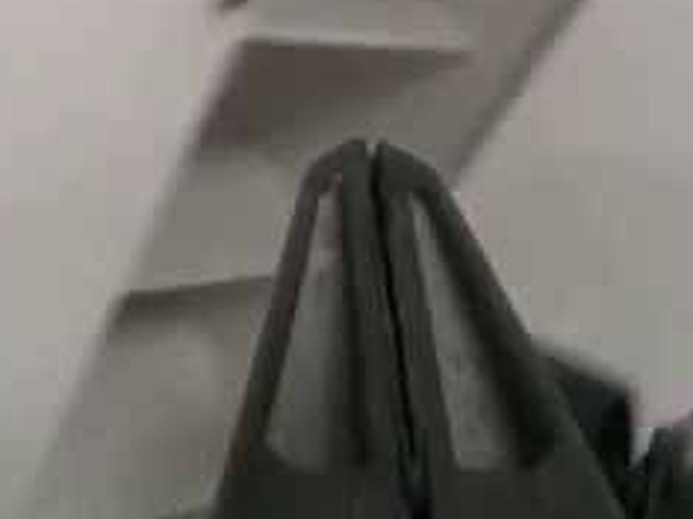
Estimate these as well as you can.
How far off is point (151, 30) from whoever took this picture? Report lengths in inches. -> ~12.9 inches
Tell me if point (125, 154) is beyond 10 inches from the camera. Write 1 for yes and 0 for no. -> 1
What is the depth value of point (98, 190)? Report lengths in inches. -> ~14.1 inches
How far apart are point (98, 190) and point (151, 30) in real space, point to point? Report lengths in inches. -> ~2.6 inches
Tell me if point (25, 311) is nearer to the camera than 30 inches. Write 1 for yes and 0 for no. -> 1
